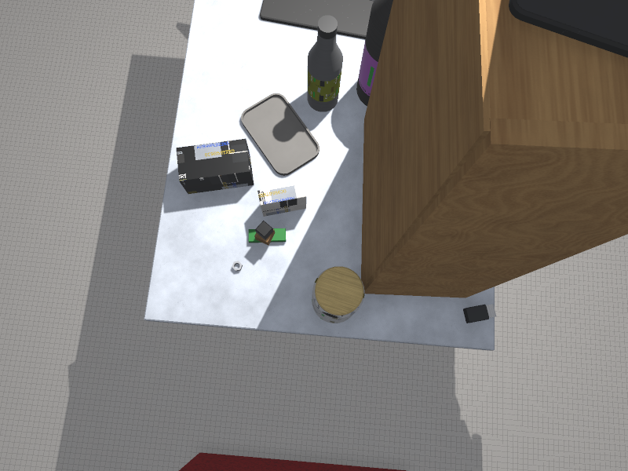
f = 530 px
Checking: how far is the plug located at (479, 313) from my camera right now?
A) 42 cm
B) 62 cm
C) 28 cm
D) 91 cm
D
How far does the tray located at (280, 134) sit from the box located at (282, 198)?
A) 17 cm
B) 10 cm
A
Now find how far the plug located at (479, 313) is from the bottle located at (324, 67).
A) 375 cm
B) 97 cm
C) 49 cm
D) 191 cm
C
